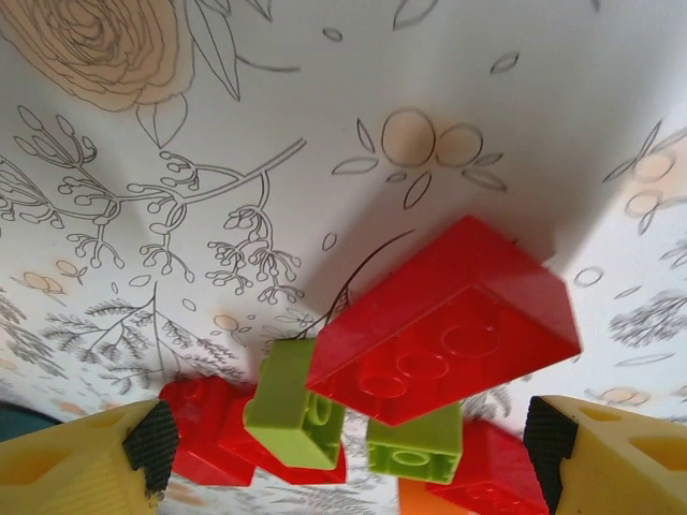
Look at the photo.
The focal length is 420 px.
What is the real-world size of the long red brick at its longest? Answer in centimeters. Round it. 7 cm
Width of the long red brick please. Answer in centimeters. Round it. 4 cm
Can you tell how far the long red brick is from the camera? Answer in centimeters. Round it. 9 cm
